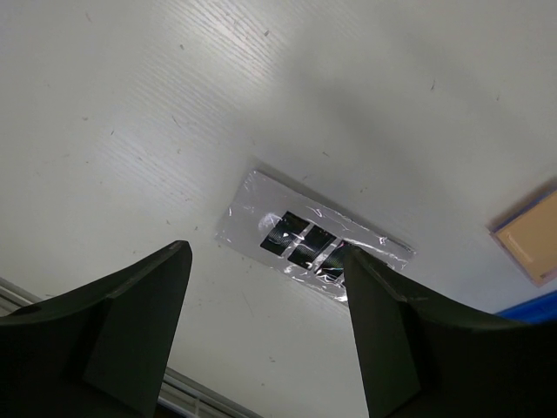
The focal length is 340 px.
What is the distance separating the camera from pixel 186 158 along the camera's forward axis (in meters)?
0.292

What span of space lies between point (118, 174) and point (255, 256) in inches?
5.62

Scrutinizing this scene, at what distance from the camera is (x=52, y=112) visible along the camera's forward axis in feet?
0.921

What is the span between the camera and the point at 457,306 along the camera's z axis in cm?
8.2

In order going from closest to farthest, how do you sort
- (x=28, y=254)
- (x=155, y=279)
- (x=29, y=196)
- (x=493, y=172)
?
(x=155, y=279) < (x=493, y=172) < (x=29, y=196) < (x=28, y=254)

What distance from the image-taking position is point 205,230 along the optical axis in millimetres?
317

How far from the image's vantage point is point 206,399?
40.7 centimetres

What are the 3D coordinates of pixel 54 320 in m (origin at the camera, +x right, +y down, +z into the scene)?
(-0.042, 0.020, 0.063)

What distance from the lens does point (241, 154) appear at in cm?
28.9

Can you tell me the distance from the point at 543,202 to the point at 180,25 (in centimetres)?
31.8

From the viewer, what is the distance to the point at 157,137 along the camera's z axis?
0.286 meters

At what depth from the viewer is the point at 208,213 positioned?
0.311 m

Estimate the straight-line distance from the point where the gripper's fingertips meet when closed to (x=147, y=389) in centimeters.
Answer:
6.8

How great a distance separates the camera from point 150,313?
0.106 meters

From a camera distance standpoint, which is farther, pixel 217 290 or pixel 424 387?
pixel 217 290

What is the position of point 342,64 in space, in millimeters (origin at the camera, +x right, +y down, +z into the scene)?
(49, -112, 259)

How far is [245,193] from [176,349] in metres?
0.203

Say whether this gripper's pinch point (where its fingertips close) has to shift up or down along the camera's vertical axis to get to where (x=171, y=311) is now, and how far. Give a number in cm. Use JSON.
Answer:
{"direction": "down", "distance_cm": 2.0}

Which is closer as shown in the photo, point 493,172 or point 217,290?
point 493,172

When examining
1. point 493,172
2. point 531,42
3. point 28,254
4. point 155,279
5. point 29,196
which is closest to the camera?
point 155,279

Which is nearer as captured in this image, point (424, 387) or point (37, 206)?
point (424, 387)

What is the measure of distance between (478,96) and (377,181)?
0.100 meters

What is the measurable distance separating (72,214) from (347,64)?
276 millimetres

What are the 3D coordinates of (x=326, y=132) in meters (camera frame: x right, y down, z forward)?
(0.039, -0.065, 0.279)

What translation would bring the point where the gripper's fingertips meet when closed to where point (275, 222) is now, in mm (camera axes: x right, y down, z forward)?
(3, -7, 161)

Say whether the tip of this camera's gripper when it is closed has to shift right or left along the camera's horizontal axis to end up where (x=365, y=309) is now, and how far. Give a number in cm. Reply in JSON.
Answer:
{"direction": "right", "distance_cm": 3.5}

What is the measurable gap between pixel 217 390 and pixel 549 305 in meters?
0.360
